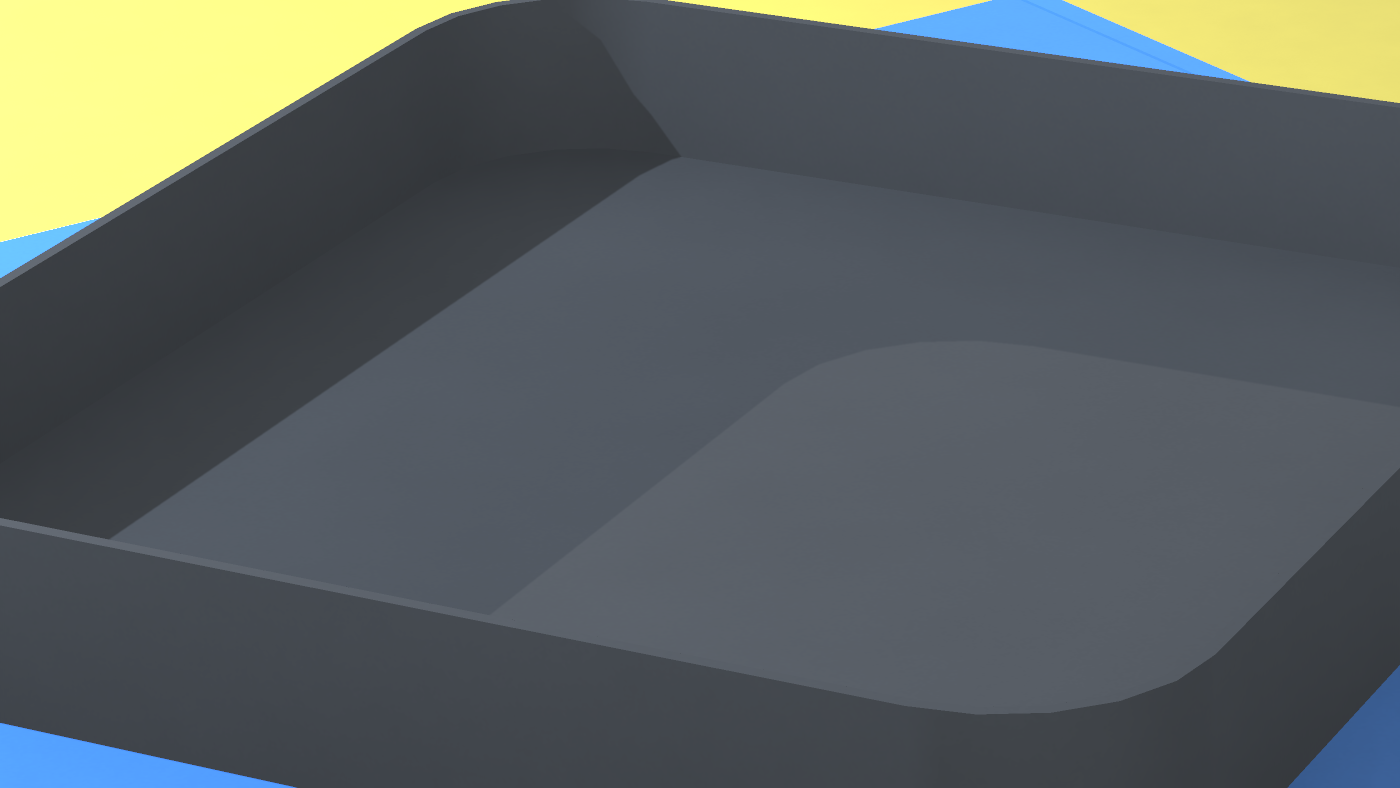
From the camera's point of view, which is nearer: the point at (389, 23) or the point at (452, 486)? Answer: The point at (452, 486).
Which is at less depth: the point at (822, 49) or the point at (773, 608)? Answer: The point at (773, 608) is nearer.
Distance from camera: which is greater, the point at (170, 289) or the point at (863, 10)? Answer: The point at (863, 10) is more distant.
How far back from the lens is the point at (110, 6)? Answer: 2.909 m, roughly.
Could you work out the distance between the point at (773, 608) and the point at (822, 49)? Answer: Approximately 0.173 m.
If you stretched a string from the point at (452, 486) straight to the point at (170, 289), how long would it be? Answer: 0.074 m
